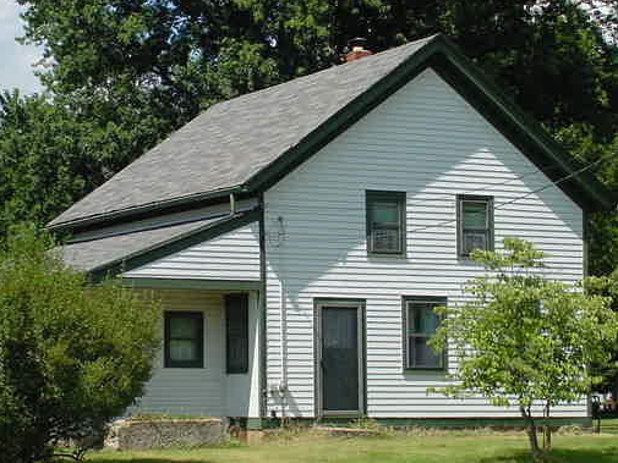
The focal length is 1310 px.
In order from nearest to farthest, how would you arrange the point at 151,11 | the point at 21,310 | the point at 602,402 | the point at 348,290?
the point at 21,310
the point at 348,290
the point at 151,11
the point at 602,402

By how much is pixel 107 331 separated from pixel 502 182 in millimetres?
13107

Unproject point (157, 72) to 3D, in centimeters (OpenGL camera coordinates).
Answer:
(-523, 548, -4518)

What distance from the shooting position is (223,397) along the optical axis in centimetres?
2758

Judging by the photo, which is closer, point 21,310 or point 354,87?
point 21,310

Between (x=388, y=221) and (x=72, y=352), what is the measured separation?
1137 centimetres

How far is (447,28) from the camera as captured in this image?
144 feet

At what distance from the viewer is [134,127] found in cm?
4211

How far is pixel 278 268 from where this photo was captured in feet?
88.1

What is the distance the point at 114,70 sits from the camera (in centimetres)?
4377

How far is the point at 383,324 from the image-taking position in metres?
27.8

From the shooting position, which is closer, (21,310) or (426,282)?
(21,310)

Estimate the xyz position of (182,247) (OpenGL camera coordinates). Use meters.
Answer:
(-2.48, -0.31, -25.70)

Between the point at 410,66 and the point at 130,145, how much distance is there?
15.6m

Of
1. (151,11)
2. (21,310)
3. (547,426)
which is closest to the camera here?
(21,310)

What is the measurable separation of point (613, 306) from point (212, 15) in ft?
60.3

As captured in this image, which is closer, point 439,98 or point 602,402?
point 439,98

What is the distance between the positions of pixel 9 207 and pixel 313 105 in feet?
60.5

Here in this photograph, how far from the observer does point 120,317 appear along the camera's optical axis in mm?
19311

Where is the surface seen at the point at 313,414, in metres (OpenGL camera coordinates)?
(0.10, -3.78, -26.87)

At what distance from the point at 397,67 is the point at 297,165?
3094mm

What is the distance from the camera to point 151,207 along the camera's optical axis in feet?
95.9

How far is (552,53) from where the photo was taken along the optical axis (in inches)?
1783
